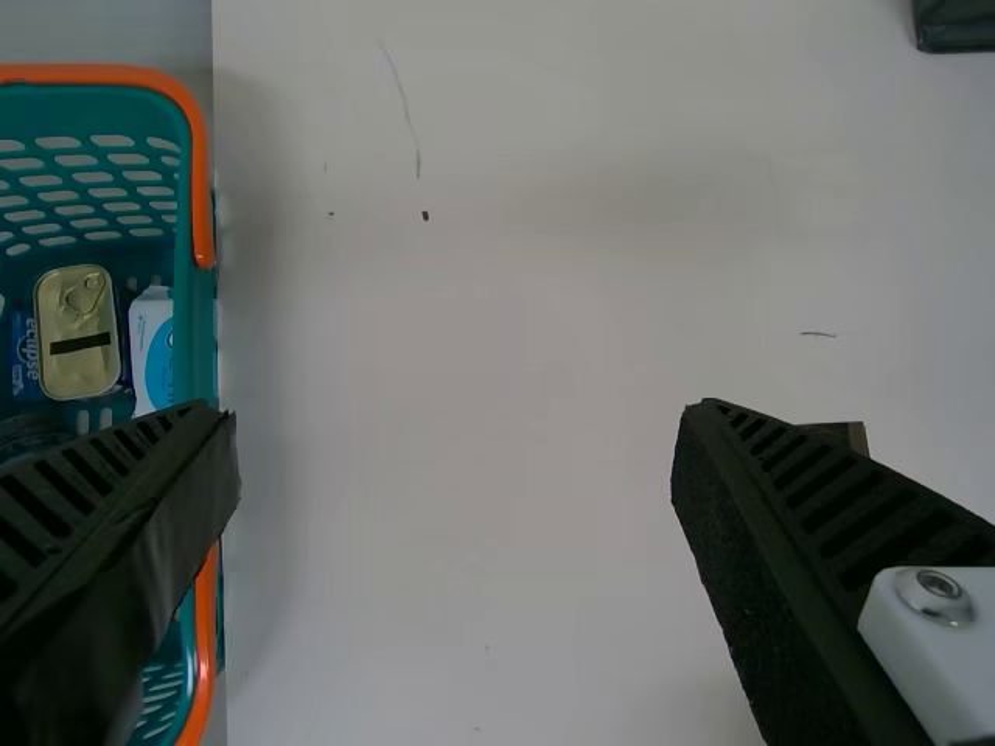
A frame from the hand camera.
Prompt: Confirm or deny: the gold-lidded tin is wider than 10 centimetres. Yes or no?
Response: no

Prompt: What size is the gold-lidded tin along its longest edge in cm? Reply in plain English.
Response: 10.0 centimetres end to end.

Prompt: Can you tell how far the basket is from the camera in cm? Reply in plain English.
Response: Somewhere near 37.9 centimetres.

